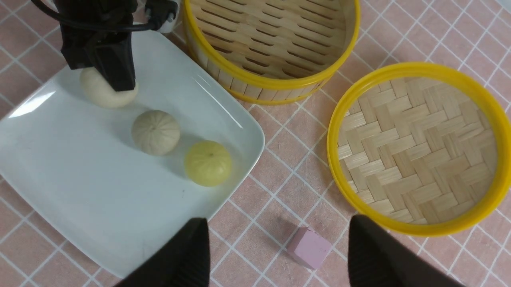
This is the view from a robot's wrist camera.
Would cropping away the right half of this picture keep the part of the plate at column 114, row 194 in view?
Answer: Yes.
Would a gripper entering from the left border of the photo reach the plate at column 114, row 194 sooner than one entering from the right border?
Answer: Yes.
